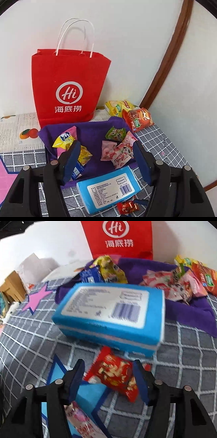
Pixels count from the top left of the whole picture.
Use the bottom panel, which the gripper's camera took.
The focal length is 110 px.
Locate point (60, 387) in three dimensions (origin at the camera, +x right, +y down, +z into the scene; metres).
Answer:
(-0.036, 0.043, 0.064)

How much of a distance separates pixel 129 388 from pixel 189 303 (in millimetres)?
195

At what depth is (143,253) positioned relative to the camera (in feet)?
0.89

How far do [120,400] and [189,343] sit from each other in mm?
142

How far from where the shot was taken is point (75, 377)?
81 mm

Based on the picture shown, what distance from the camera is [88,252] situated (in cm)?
41.3

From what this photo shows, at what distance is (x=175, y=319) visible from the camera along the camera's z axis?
0.537ft

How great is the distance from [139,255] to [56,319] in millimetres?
330

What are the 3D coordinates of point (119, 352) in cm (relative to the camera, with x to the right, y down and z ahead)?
(1.6, 3.3, 14.9)

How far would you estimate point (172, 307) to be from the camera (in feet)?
0.49

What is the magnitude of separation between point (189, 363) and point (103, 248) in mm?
407

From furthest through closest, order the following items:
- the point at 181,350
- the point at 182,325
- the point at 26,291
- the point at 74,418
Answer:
1. the point at 26,291
2. the point at 182,325
3. the point at 181,350
4. the point at 74,418

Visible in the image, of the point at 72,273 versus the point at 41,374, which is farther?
the point at 72,273

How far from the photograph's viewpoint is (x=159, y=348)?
14.5 cm

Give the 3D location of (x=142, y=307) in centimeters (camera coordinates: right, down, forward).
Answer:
(4.0, -2.6, 11.8)

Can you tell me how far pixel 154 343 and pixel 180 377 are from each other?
0.254 ft

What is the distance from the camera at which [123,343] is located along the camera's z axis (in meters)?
0.13

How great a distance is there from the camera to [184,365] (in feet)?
0.40

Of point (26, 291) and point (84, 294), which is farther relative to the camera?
point (26, 291)

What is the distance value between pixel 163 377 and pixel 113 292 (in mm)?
138

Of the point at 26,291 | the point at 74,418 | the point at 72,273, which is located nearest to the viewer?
the point at 74,418

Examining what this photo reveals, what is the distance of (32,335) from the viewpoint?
0.677ft

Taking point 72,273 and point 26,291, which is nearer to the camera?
point 72,273
